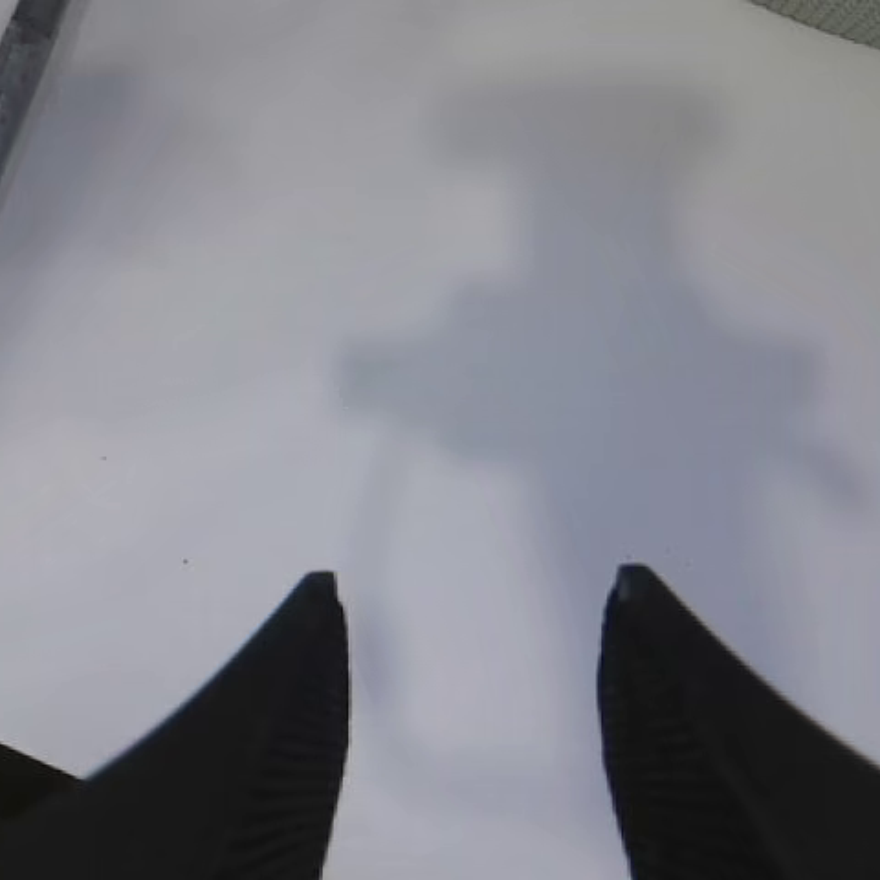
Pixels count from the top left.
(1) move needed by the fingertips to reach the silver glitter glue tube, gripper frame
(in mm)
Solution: 168 left; 35 up; 258 forward
